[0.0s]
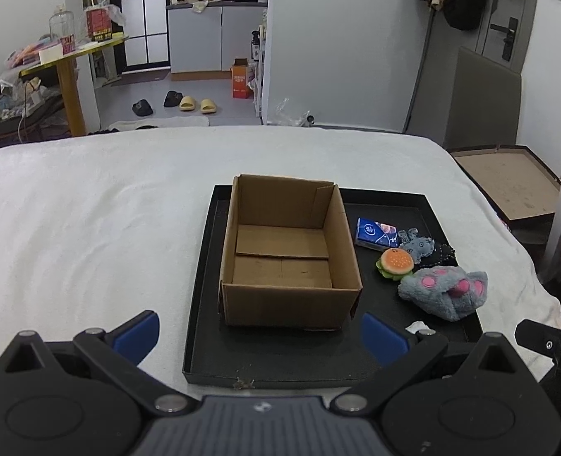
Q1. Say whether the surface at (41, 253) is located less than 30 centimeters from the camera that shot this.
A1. No

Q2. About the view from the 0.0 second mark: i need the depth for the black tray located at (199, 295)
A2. 39.2 centimeters

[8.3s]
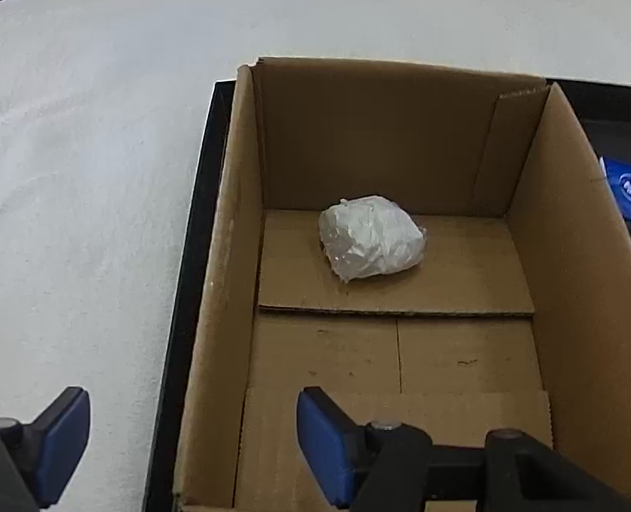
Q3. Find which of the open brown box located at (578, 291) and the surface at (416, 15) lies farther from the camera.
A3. The surface at (416, 15)

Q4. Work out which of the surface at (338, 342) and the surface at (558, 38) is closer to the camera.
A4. The surface at (338, 342)

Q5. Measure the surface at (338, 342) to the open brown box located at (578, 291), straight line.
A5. 11.2 centimeters

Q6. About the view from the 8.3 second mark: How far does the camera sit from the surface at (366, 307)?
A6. 26.4 centimeters

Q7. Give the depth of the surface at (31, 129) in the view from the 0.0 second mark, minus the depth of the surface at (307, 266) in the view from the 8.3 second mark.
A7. 72.7 centimeters

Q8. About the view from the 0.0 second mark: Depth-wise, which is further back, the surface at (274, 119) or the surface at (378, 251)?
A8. The surface at (274, 119)

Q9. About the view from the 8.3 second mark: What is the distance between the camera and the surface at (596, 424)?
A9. 18.9 centimeters

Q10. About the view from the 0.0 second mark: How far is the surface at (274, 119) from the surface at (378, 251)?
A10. 140.0 centimeters

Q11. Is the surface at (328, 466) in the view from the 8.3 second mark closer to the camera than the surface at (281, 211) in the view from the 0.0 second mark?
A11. Yes

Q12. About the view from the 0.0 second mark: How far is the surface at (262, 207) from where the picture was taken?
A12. 46.8 centimeters

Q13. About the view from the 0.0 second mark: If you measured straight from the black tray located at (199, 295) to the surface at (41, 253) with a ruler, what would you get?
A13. 32.0 centimeters

